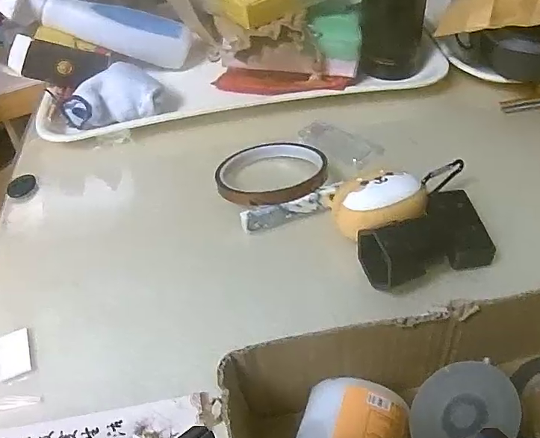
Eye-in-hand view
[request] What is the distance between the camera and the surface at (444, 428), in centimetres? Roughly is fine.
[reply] 25 centimetres.
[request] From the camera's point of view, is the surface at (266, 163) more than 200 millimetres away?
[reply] Yes.
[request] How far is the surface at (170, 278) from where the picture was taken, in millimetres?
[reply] Close to 392 millimetres.
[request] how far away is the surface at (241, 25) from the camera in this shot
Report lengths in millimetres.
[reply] It's 507 millimetres away.
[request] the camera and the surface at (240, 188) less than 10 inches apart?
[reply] No.
